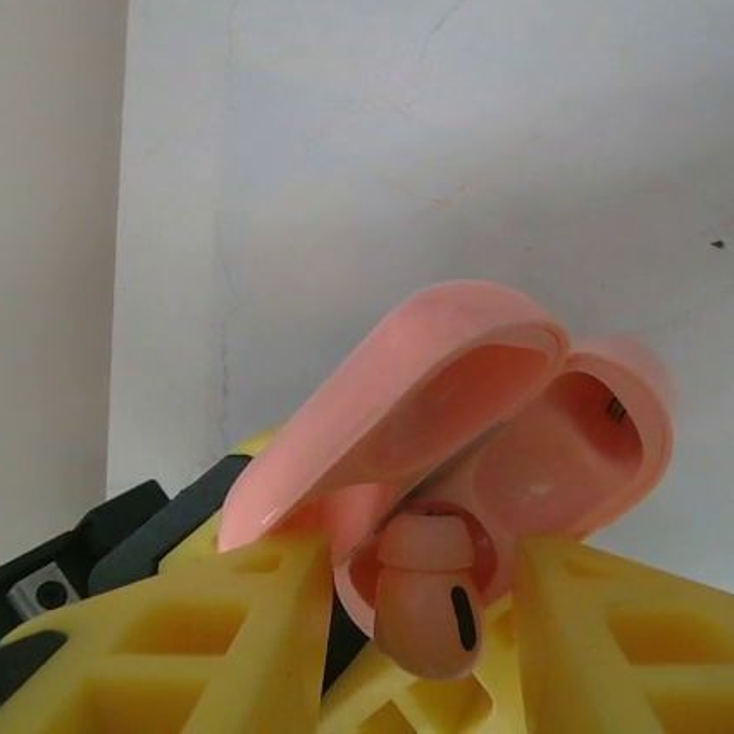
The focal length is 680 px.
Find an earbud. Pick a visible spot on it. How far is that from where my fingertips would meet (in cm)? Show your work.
Where the fingertips would meet: at (423, 563), depth ≈ 9.4 cm
Earbud: at (426, 597), depth ≈ 9.0 cm
Forward = object depth − fingertip depth = 9.0 − 9.4 = -0.4 cm
Right of the fingertips ≈ 0.0 cm
Down from the fingertips ≈ 0.3 cm
Distance = √(forward² + right² + down²) = √((-0.4)² + 0.0² + 0.3²) = 0.5 cm
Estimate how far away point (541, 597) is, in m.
0.08
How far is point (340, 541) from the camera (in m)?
0.10
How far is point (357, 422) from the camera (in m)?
0.08
